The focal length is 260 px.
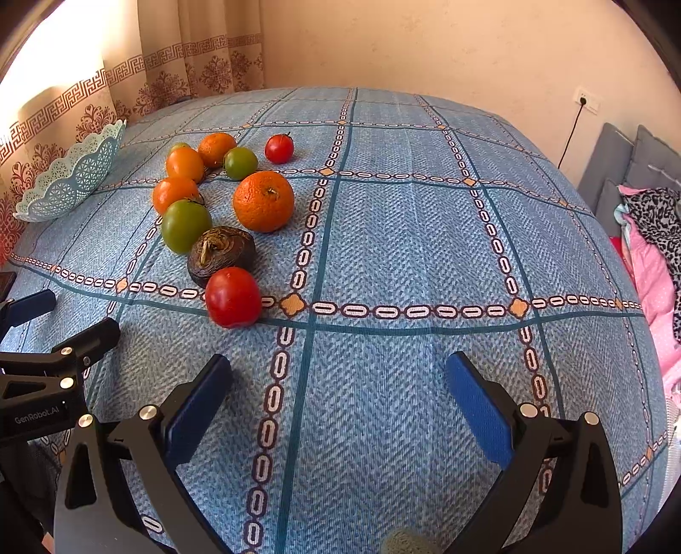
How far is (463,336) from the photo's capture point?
0.120 m

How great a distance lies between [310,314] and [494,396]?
91 mm

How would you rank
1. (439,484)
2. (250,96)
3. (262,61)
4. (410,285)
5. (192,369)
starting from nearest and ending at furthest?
(439,484) → (192,369) → (410,285) → (250,96) → (262,61)

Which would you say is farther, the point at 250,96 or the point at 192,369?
the point at 250,96

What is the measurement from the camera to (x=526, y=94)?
716 mm

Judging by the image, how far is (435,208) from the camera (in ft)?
0.585

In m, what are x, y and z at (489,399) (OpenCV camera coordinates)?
(0.051, 0.040, 0.071)

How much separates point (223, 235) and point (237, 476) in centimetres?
12.1

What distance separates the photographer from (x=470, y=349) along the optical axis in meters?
0.115

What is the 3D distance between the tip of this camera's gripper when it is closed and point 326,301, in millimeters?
27

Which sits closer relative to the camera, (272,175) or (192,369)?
(192,369)

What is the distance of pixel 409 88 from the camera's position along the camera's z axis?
87.2 centimetres

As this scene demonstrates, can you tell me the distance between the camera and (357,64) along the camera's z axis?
824mm

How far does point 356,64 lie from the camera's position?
82.4 centimetres

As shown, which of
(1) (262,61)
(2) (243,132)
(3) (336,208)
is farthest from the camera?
(1) (262,61)

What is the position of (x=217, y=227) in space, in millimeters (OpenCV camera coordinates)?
(-70, -32, 140)

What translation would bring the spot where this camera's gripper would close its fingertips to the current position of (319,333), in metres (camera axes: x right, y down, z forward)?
(-0.010, -0.012, -0.006)

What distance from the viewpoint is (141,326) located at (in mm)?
120

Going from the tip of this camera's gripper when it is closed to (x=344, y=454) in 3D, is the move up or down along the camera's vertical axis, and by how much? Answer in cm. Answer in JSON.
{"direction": "down", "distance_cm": 3.4}

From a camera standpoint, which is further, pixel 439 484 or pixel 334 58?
pixel 334 58

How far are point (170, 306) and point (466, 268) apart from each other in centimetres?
17.6

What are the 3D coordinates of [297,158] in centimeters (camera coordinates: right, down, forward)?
(-3.8, -11.6, 22.7)

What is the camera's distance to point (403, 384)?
4.25 inches

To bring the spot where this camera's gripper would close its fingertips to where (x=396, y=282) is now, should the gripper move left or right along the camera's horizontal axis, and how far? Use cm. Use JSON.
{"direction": "right", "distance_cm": 3.1}

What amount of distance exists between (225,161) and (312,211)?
0.307 feet

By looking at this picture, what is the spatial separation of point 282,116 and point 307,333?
0.309 m

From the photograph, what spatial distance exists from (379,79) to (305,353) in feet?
3.863
